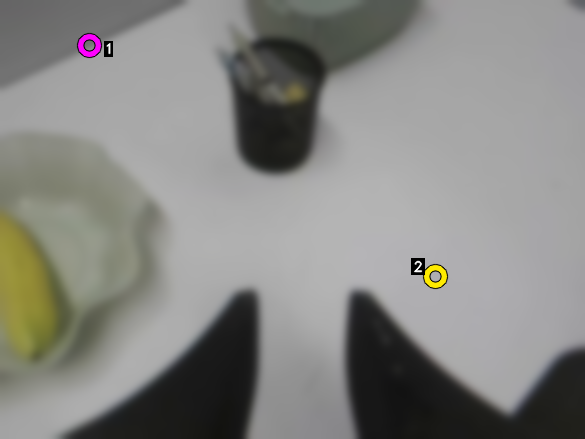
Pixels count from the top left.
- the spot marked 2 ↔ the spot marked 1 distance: 18 inches
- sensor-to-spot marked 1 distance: 21 inches
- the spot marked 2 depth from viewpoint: 16 inches
